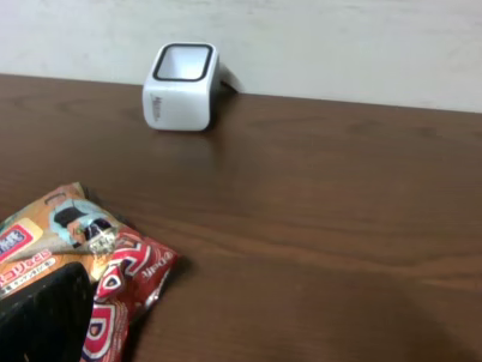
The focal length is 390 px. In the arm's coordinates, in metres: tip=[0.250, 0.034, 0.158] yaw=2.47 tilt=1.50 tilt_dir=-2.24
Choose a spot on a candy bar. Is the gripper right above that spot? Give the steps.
Candy bar: at (121, 285)
Where the gripper would land: below the picture
Error right in the picture: about -0.101 m
Error up in the picture: about 0.106 m
Picture right, in the arm's axes = (cos(yaw), sin(yaw)) = (cos(2.47), sin(2.47)) = (-0.783, 0.622)
Picture up, in the arm's axes = (-sin(yaw), cos(yaw)) = (-0.622, -0.783)
Move = error right * picture right + error up * picture up = -0.101 * (-0.783, 0.622) + 0.106 * (-0.622, -0.783) = (0.013, -0.146) m
Goal = tip + move = (0.250, 0.034) + (0.013, -0.146) = (0.263, -0.112) m
Distance to move = sqrt(0.013^2 + (-0.146)^2) = 0.147 m
Lined up (within 0.02 m)? 0.147 >= 0.02, so no
